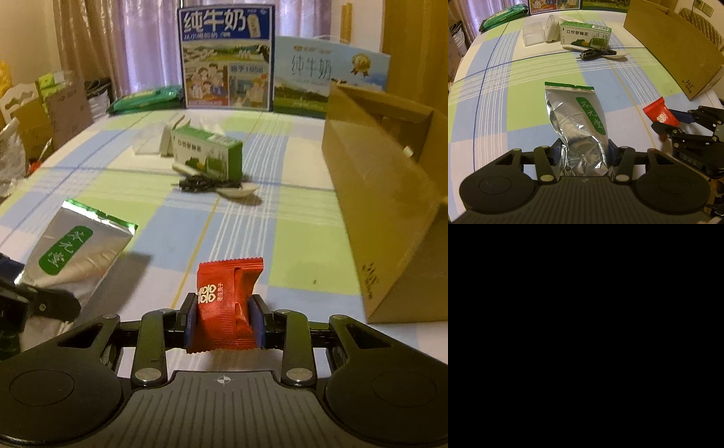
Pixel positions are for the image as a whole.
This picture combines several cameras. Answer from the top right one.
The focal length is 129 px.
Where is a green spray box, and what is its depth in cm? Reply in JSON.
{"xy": [584, 35], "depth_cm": 25.4}
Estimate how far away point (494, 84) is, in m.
0.213
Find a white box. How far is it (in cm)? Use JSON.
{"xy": [551, 28], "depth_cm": 25.1}
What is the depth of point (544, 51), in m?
0.269
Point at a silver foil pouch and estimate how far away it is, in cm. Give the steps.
Position in the image: (575, 120)
Edge pixels: (555, 131), (606, 124)
Size in pixels = sqrt((606 - 555)^2 + (131 - 124)^2) = 51 px
Actual size: about 5.7 cm
Depth = focal length * actual size / size in pixels = 129 * 5.7 / 51 = 14.4 cm
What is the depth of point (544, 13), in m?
0.400
